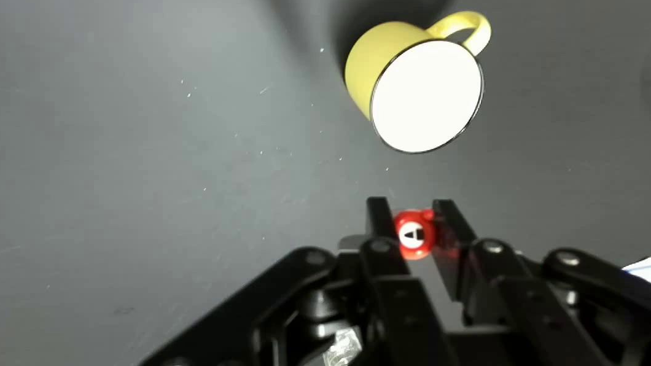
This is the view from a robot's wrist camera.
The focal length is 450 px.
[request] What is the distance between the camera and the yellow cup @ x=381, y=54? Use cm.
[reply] 34.2 cm
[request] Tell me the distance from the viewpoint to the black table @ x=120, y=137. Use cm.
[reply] 38.7 cm
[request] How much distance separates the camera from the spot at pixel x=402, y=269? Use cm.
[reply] 11.6 cm
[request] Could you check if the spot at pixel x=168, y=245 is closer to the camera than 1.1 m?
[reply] Yep
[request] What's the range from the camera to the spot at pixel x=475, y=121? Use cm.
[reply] 48.3 cm
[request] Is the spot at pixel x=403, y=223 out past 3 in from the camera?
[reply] Yep
